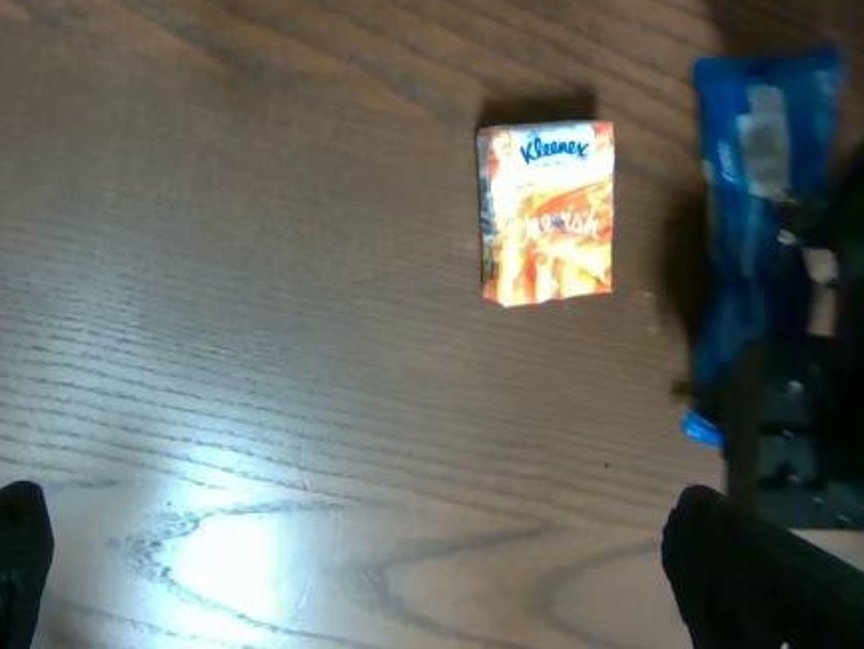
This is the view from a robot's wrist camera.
Query: In a left-to-right scan of the image, is the blue wrapper met after or before the midpoint?
Result: After.
Query: Would the blue wrapper be in the half of this photo touching the neighbouring image if the neighbour went on the right?
Result: Yes.
